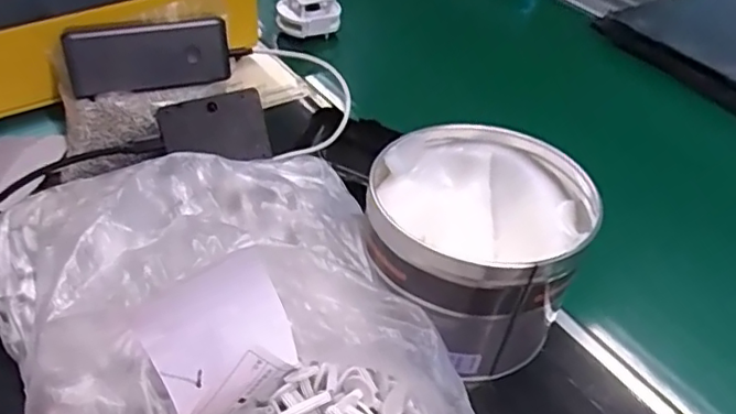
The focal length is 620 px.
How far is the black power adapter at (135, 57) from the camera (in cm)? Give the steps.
Edge pixels: (65, 65), (228, 46)
Real span ≈ 13.4 cm
Span in pixels = √((228 - 65)² + (65 - 46)²) = 164 px
Depth = focal length × real span / span in pixels = 620 × 13.4 / 164 = 50.7 cm
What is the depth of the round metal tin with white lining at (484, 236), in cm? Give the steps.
Edge pixels: (479, 124), (479, 382)
Real span ≈ 16.2 cm
Span in pixels = 382 - 124 = 258 px
Depth = focal length × real span / span in pixels = 620 × 16.2 / 258 = 38.9 cm
